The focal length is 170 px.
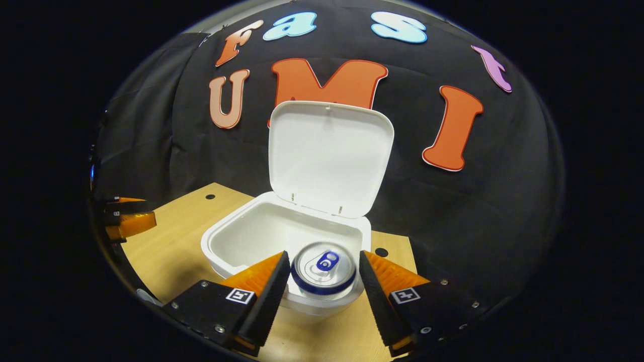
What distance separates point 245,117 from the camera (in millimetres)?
511

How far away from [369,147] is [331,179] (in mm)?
84

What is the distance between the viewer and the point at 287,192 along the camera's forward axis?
29.3 cm

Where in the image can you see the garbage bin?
(282, 241)

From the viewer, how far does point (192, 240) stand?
43.2 cm

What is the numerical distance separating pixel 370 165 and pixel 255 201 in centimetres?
20.9

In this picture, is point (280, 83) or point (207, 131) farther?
point (207, 131)

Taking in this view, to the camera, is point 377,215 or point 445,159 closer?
point 445,159

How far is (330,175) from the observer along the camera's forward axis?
0.254m

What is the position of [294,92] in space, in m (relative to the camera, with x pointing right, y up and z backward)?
(-0.084, 0.308, -0.395)

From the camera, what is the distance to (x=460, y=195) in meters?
0.406

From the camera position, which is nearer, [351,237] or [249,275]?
[249,275]

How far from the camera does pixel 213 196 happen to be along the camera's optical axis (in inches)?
28.74

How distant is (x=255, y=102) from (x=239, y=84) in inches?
5.37

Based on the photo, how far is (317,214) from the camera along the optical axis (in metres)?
0.284

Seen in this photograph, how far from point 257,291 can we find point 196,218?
0.719 metres

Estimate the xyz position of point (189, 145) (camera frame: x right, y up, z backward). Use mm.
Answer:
(-754, 258, -648)

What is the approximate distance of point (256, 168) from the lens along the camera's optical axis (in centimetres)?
63.8
